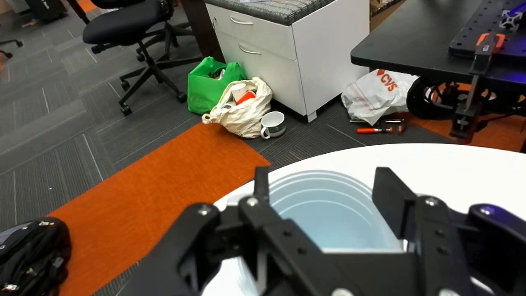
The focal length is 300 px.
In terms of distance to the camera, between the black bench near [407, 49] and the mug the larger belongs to the mug.
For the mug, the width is 0.11m.
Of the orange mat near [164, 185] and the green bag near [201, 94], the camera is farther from the green bag.
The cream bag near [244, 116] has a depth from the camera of 1.41m.
